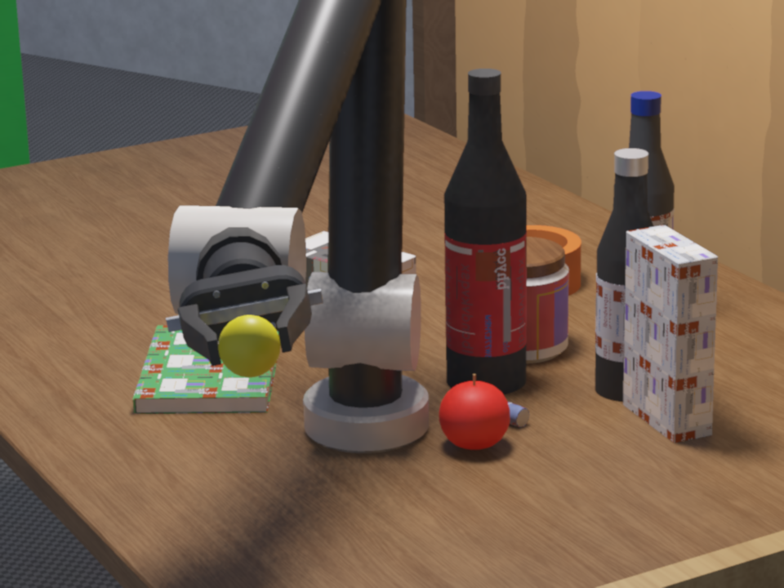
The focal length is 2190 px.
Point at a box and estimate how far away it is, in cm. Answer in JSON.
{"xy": [670, 332], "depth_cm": 190.9}
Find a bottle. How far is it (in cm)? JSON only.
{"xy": [485, 251], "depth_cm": 199.0}
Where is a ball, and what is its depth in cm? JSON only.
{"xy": [249, 346], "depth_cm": 138.2}
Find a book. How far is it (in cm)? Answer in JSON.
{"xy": [195, 382], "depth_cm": 204.5}
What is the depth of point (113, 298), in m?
2.302
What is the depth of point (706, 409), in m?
1.938
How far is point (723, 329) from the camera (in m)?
2.185
